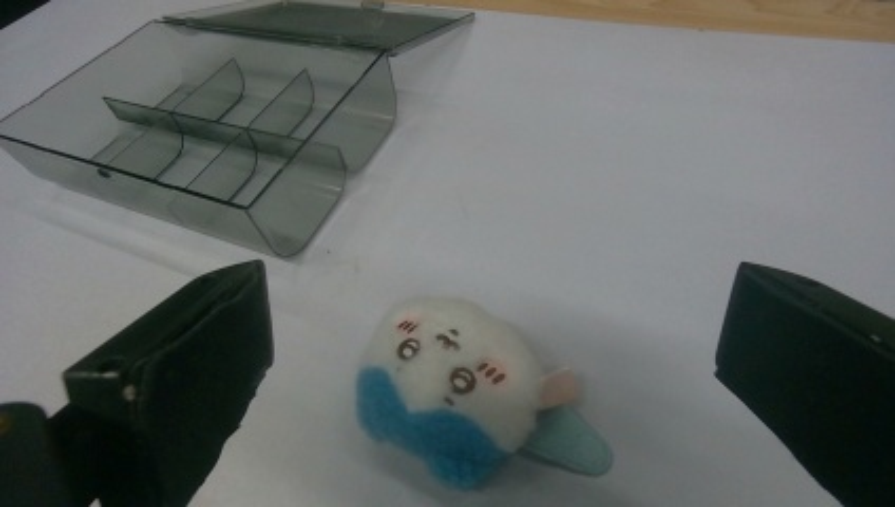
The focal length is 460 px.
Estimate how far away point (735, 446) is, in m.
0.15
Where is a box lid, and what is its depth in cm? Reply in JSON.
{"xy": [370, 26], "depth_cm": 35.8}
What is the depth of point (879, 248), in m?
0.19
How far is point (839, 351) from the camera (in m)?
0.07
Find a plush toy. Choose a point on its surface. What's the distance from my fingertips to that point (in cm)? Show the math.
Where the fingertips would meet: pixel (483, 280), depth: about 11.2 cm
Plush toy: pixel (461, 400), depth: about 14.1 cm
Ahead = object depth - fingertip depth = 14.1 - 11.2 = 2.9 cm
Right of the fingertips: about -0.4 cm
Down from the fingertips: about 3.9 cm
Straight-line distance = sqrt(ahead^2 + right^2 + down^2) = sqrt(2.9^2 + (-0.4)^2 + 3.9^2) = 4.9 cm
